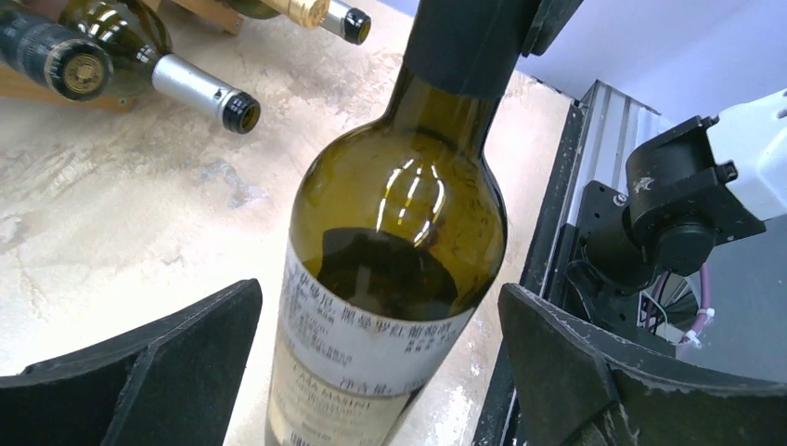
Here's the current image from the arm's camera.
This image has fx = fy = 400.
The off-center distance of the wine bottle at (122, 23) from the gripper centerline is 180 millimeters to the left.
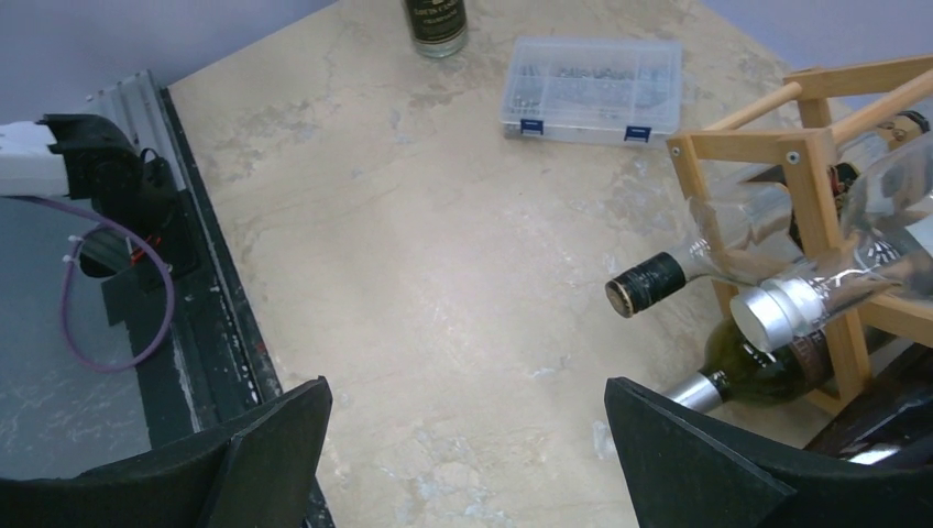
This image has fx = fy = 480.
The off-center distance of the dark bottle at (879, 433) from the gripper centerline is 232 millimeters to the right.
